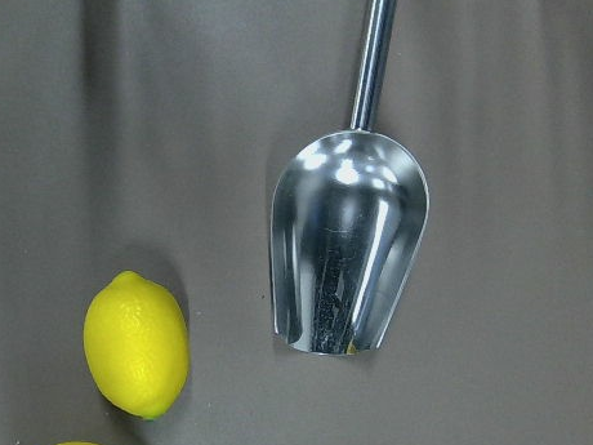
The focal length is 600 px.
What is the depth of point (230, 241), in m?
0.409
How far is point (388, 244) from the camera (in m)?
0.380
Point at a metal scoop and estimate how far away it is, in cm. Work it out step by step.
Location: (351, 195)
Edge pixels: (286, 167), (419, 167)
Span in the image = 419 − 286 = 133 px
Actual span ≈ 8.1 cm
Depth = focal length × actual span ÷ span in the image = 600 × 8.1 ÷ 133 = 36.5 cm
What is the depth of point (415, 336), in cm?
41.2
